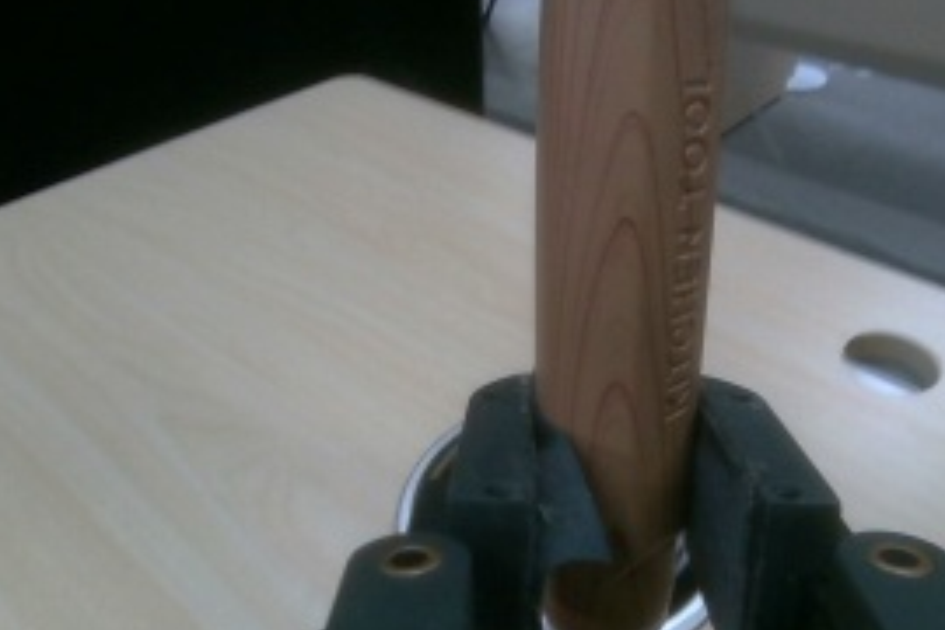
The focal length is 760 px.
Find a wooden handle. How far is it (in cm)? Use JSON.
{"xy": [635, 15], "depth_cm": 7.5}
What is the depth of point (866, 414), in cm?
37.8
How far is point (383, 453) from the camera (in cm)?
35.9
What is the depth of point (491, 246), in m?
0.485
